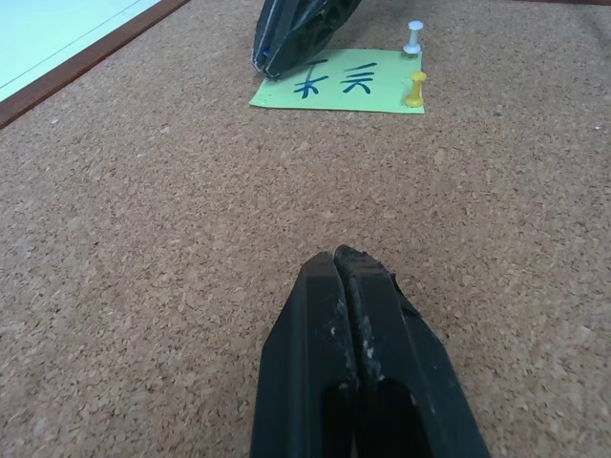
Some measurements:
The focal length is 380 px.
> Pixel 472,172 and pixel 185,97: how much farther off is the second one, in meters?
0.046
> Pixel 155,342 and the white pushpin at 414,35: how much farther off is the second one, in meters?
0.067
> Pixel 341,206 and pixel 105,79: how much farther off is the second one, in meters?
0.070
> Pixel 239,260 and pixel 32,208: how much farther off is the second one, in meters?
0.023
